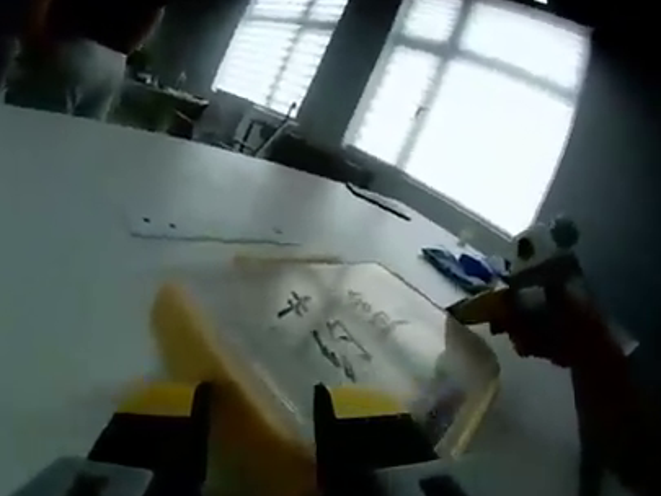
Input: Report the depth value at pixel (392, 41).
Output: 2574 millimetres
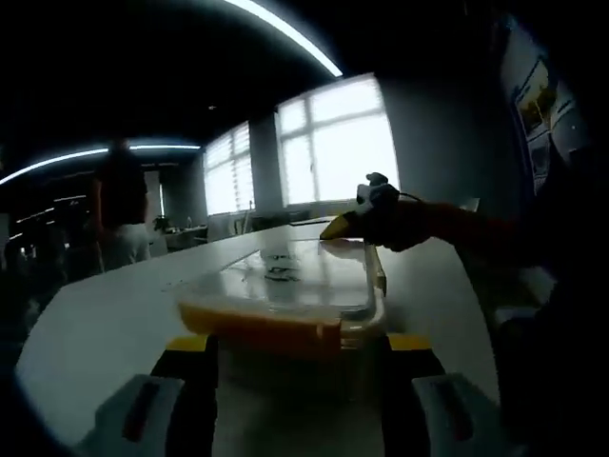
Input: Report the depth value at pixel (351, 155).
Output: 2291 millimetres
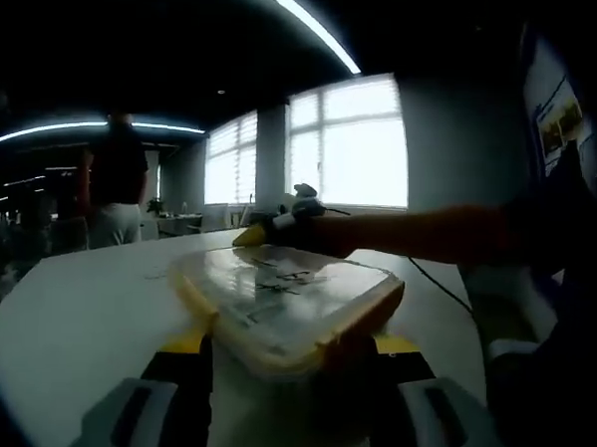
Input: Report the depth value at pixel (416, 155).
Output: 1917 millimetres
